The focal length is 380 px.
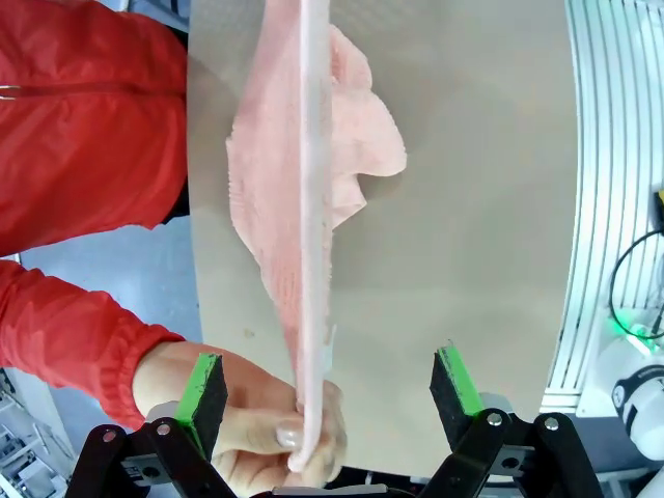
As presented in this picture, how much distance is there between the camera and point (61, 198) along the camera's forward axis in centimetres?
40.5

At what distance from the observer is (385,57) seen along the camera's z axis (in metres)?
0.465

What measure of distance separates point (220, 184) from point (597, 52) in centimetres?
69.8

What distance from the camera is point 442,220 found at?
19.47 inches

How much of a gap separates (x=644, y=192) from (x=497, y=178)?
0.344 meters

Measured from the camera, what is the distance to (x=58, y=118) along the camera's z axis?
1.178ft

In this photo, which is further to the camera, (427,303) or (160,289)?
(160,289)

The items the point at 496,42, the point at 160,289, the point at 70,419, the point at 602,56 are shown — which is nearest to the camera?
the point at 496,42

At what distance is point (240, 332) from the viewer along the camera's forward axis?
635 mm

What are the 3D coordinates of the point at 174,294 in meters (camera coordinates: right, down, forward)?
(-0.800, 0.201, 1.809)

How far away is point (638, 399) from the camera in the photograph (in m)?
0.413

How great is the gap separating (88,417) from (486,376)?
3117mm

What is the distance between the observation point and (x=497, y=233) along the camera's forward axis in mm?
476

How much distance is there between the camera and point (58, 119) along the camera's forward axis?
0.359m

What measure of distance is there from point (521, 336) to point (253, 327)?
1.409 ft

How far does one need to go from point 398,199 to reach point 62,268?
2505 mm

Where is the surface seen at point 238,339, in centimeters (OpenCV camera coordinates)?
(-16.4, 15.0, 64.1)

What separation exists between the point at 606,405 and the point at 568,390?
10.4cm

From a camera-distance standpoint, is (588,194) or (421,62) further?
(588,194)

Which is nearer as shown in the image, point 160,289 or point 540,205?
point 540,205

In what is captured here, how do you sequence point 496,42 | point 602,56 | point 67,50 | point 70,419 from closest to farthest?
point 67,50
point 496,42
point 602,56
point 70,419

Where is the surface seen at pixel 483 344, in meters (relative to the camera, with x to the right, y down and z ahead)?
(0.225, 0.133, 0.514)

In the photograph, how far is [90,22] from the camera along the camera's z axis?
14.64 inches
